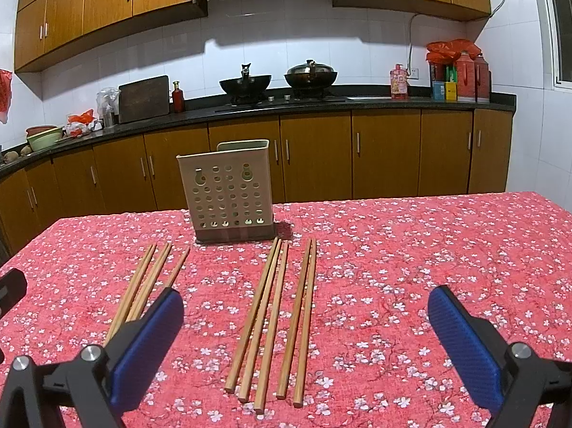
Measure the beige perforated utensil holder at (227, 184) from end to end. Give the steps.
Real span ≈ 15.9 cm
Edge pixels: (222, 142), (231, 241)
Span in pixels = √((231 − 222)² + (241 − 142)²) = 99 px
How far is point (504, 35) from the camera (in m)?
1.449
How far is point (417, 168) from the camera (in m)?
1.669
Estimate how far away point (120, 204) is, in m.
1.539
